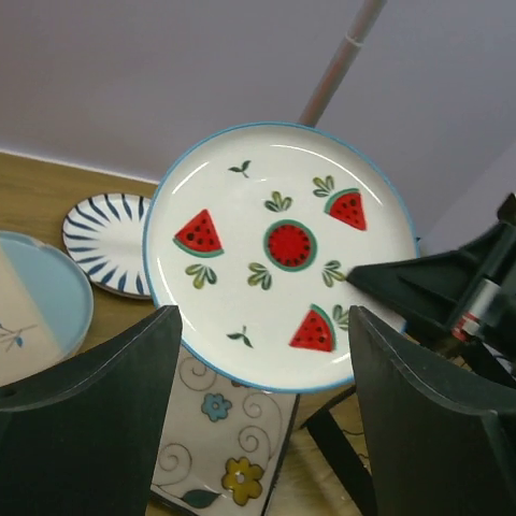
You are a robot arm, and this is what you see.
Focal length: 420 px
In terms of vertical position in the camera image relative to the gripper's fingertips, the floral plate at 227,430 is further down.
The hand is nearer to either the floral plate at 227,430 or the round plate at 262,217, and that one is the round plate.
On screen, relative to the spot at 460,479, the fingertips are higher.
